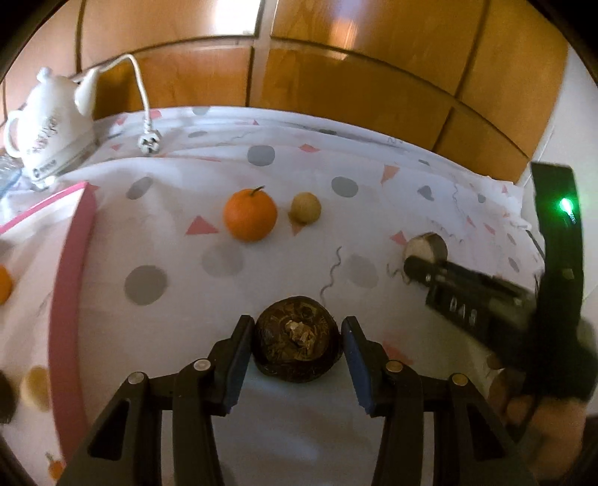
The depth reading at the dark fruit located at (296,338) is 9.7 cm.
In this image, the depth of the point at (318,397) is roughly 10.5 cm.
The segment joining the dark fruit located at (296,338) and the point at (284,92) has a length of 37.6 cm.
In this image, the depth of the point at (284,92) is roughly 30.5 cm.
